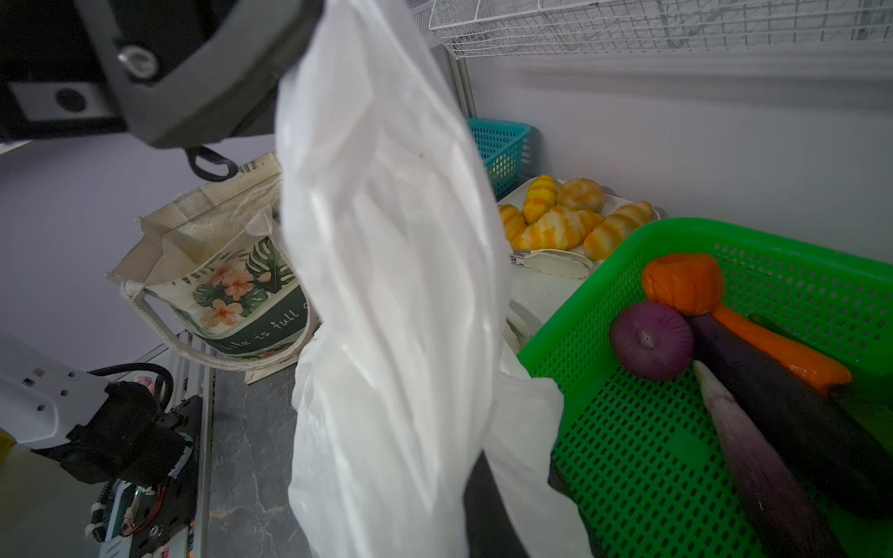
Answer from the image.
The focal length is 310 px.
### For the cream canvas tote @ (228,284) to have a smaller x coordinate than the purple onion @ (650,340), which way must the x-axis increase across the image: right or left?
right

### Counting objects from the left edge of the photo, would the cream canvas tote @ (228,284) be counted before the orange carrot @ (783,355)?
yes

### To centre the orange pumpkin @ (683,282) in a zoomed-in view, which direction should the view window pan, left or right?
right

